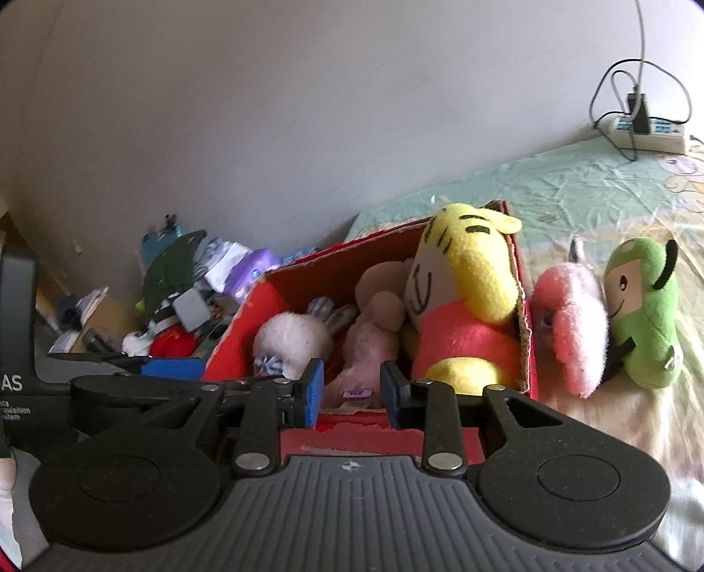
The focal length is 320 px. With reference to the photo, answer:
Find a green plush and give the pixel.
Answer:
(647,317)

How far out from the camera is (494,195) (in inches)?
20.27

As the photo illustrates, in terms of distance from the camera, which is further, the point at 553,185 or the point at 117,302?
the point at 117,302

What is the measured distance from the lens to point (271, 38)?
1.685ft

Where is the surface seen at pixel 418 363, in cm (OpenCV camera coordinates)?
(4.3, 5.1, 20.8)

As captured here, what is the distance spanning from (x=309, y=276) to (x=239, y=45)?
1.839 feet

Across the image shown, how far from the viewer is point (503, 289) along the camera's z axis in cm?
16.7

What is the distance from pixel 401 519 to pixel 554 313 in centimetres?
22.7

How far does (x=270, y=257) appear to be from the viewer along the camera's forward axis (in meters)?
0.744

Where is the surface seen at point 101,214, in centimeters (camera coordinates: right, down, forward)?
(-102.0, -28.7, 102.7)

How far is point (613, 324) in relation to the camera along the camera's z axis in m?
0.202

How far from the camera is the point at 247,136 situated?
0.689 meters

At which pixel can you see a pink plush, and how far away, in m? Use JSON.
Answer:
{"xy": [572, 326], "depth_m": 0.179}

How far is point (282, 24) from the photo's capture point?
48.9 cm

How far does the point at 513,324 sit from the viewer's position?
0.567ft

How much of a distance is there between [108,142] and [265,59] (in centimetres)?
66.5

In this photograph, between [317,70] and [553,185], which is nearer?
[553,185]

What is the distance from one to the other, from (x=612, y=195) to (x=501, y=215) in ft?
1.023

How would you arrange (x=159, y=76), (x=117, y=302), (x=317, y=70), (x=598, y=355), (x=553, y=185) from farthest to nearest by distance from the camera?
(x=117, y=302) → (x=159, y=76) → (x=317, y=70) → (x=553, y=185) → (x=598, y=355)
